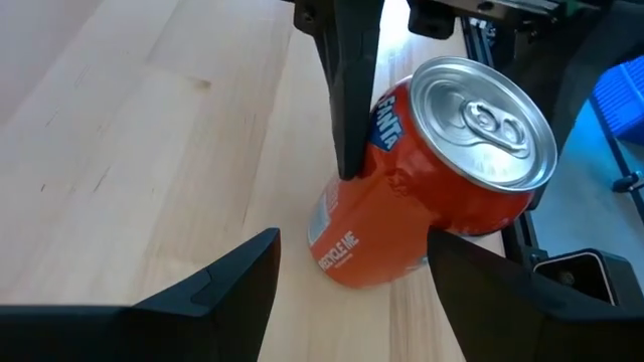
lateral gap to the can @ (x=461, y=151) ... 3.1 cm right
